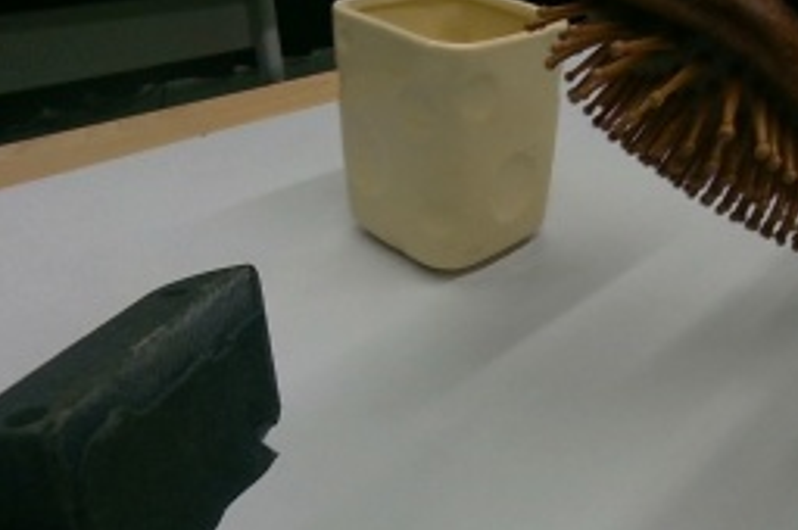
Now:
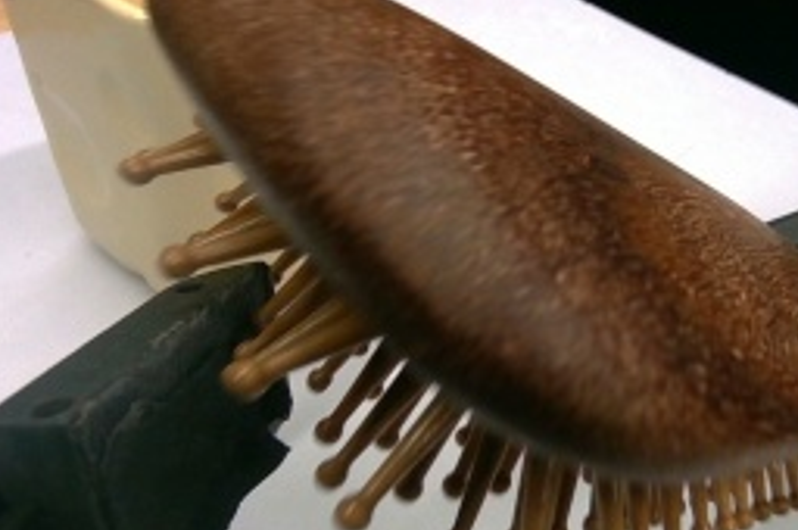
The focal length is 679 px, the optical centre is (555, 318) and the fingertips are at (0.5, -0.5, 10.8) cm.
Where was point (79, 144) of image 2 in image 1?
[372, 148]
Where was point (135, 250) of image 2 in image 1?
[400, 227]
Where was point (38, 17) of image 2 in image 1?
[362, 63]
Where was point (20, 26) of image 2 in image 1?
[345, 72]
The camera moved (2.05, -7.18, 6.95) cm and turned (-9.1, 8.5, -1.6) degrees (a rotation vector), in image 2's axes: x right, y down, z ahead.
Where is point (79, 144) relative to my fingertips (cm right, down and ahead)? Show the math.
Same point in image 1: (372, 148)
Lens distortion: small
With the camera's turn undone = (372, 148) rotated by (9.1, -8.5, 1.6) degrees = (251, 7)
Parallax in x = 251 - 79 = 172 px
Pixels from centre = 251 - 555 = -304 px
Depth = (focal length * move right - pixels from centre * move ahead) / parallax = (679 * 2.05 - (-304) * 6.95) / 172 = (1391.95 - (-2112.8)) / 172 = 3504.75 / 172 = 20.4 cm
Right of the camera: about -14.5 cm
Down from the camera: about -5.3 cm
Offset = (right, down, depth) - fingertips = (-14.5, -5.3, 20.4) - (0.5, -0.5, 10.8) = (-15.0, -4.8, 9.6) cm
Between the fingers? no
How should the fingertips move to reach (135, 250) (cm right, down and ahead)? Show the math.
Same point in image 1: (400, 227)
Lens distortion: small
With the camera's turn undone = (400, 227) rotated by (9.1, -8.5, 1.6) degrees = (286, 100)
Parallax in x = 286 - 135 = 151 px
Pixels from centre = 286 - 555 = -269 px
Depth = (focal length * move right - pixels from centre * move ahead) / parallax = (679 * 2.05 - (-269) * 6.95) / 151 = (1391.95 - (-1869.55)) / 151 = 3261.5 / 151 = 21.6 cm
Right of the camera = (x - centre x) * depth / focal length = (135 - 555) * 21.6 / 679 = -13.4 cm
Down from the camera = (y - centre y) * depth / focal length = (250 - 318) * 21.6 / 679 = -2.2 cm
Offset = (right, down, depth) - fingertips = (-13.4, -2.2, 21.6) - (0.5, -0.5, 10.8) = (-13.9, -1.7, 10.8) cm
Between the fingers? no
